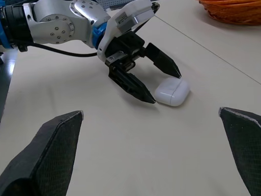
- pixel <230, 60> distance to camera: 36 centimetres
- depth order pixel <47, 24> vs pixel <68, 168> - farther: pixel <47, 24>
- pixel <168, 103> farther than pixel <56, 140> by: 21 centimetres
- range pixel <71, 83> to pixel <68, 168>: 29 centimetres
